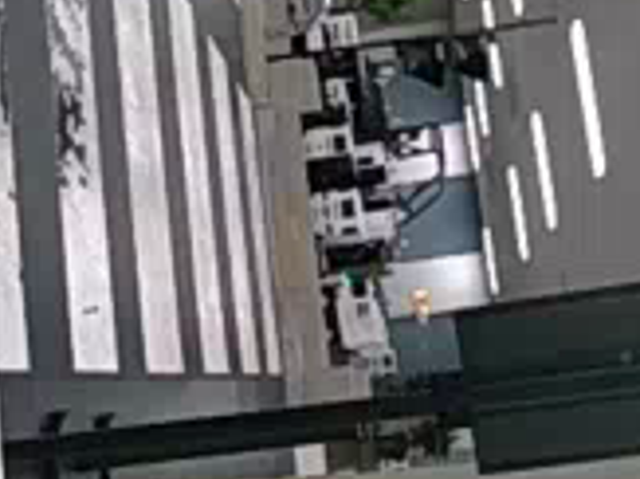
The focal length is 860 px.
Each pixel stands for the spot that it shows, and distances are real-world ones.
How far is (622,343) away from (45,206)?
175.1 centimetres

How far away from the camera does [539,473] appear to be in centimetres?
242.6

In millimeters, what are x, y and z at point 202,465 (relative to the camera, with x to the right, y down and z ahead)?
(-557, 1065, 3939)

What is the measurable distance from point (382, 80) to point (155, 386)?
4921 mm

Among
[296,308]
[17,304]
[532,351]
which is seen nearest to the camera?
[532,351]

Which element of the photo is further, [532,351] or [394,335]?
[394,335]

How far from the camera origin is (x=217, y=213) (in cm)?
511.5

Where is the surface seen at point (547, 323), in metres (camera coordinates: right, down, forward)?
(0.456, 0.173, 1.741)

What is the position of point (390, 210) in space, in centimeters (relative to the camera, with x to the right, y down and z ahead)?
(63.7, -26.1, 795.6)

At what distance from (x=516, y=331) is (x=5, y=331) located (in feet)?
4.41

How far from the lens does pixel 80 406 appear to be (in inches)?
105.67

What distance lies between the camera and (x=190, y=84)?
4.78 meters

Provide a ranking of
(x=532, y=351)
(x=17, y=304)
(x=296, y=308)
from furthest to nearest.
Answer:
(x=296, y=308) → (x=17, y=304) → (x=532, y=351)

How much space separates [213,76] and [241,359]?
1.82 metres

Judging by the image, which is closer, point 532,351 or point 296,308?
point 532,351

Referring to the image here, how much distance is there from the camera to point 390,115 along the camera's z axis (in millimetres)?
7823

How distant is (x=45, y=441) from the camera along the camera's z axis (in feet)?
5.66

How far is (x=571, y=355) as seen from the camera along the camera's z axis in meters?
1.68

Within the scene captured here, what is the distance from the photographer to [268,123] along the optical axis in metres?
7.34

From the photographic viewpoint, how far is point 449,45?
23.362ft

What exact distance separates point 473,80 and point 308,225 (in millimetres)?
1989

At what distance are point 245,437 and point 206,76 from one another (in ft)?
12.86
